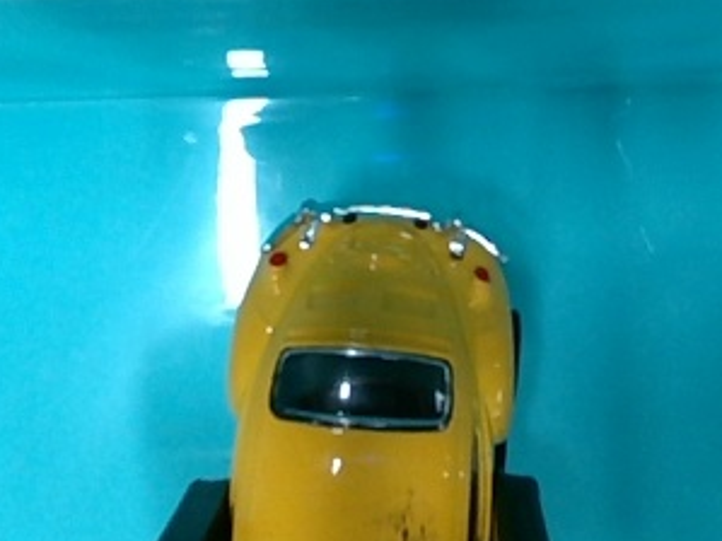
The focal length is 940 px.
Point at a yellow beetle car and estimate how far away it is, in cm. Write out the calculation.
Position in the image: (375, 339)
Edge pixels: (233, 472), (492, 481)
Span in the image = √((492 - 233)² + (481 - 472)²) = 259 px
Actual span ≈ 3.7 cm
Distance from the camera = focal length · actual span / span in the image = 940 · 3.7 / 259 = 13.4 cm
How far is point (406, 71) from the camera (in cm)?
15.6
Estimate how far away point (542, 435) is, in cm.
18.4
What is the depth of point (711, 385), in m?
0.183
